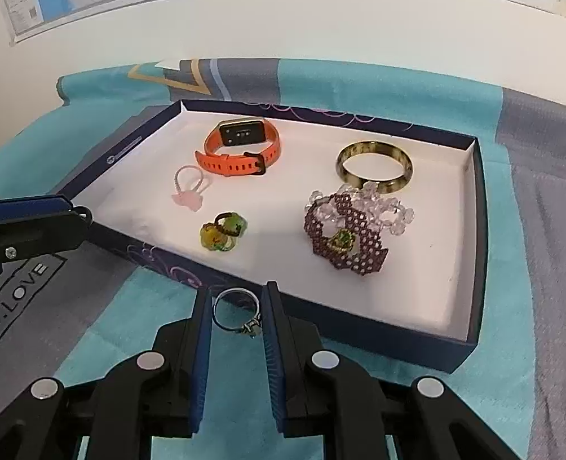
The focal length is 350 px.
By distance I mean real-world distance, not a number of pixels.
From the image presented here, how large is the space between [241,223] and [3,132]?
102.5 centimetres

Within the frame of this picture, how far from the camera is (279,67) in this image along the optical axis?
14.26 inches

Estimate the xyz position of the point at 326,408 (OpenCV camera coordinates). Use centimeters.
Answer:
(1.1, 4.0, 7.1)

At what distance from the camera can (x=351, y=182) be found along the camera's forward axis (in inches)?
9.92

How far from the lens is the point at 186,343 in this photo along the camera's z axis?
8.5 cm

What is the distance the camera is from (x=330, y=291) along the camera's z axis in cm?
19.2

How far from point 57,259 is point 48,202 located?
0.103 meters

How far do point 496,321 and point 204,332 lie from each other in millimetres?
162

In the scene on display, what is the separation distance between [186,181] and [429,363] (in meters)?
0.224

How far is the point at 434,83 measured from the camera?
1.022 ft

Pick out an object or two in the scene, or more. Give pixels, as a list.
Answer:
- silver ring [236,310]

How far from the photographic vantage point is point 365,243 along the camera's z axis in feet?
0.663

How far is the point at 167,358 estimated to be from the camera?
0.077 metres

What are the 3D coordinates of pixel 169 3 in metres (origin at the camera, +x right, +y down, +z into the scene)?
(-0.139, -0.297, 0.364)

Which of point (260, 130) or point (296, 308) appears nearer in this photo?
point (296, 308)

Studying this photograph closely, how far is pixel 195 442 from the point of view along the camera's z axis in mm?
135

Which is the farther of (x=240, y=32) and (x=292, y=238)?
(x=240, y=32)

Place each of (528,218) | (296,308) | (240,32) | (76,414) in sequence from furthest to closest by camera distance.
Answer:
(240,32), (528,218), (296,308), (76,414)
